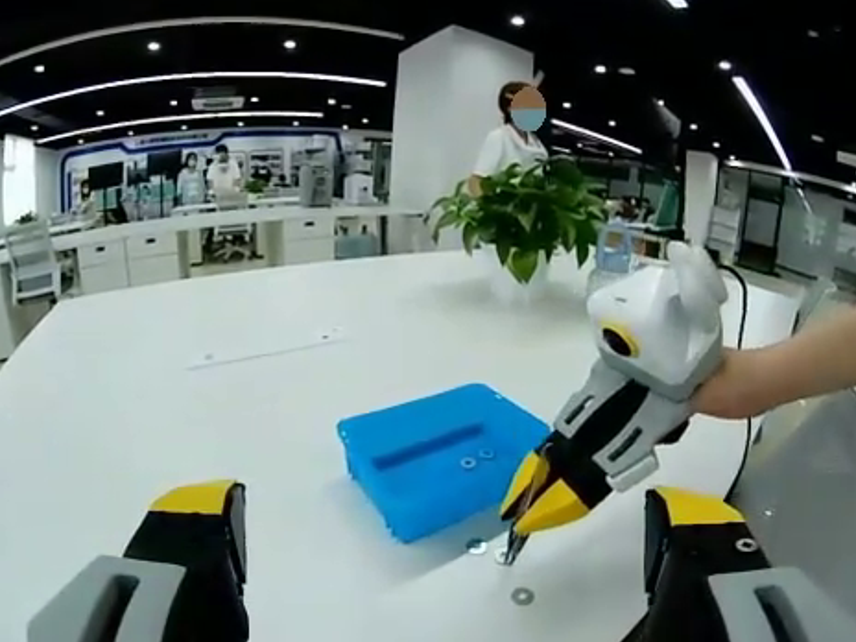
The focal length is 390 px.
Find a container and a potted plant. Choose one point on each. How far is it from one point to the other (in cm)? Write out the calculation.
Container: pixel (412, 452), depth ≈ 36.1 cm
Potted plant: pixel (530, 214), depth ≈ 73.0 cm
Difference across the image ≈ 37.1 cm
Depth difference = 73.0 - 36.1 = 36.9 cm
Straight-line distance = sqrt(difference across the image^2 + depth difference^2) = sqrt(37.1^2 + 36.9^2) = 52.3 cm
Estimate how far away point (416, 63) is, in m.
3.246
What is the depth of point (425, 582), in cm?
22.4
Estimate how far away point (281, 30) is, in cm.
309.4
